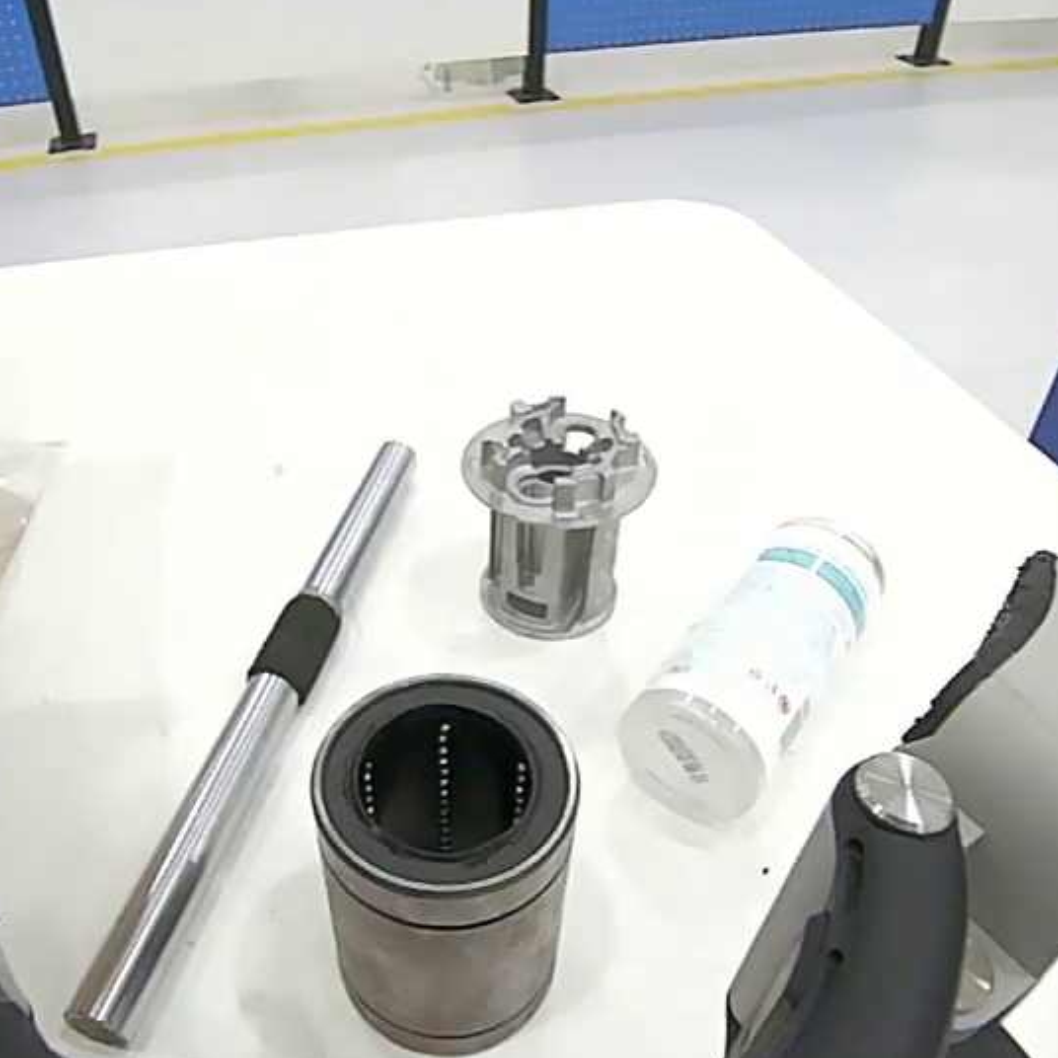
Q: Compare the depth of the upright cylindrical bearing near column 441, row 885 and the white bottle near column 756, row 672; which is closer to the camera?
A: the upright cylindrical bearing
Q: How wide does the hand have to open to take the white bottle near column 756, row 672?
A: 3.7 centimetres
Q: How much is the width of the upright cylindrical bearing near column 441, row 885?
A: 4.5 centimetres
Q: Let me check the distance from the white bottle near column 756, row 672 to the steel rod near column 251, row 737.
A: 13.3 centimetres
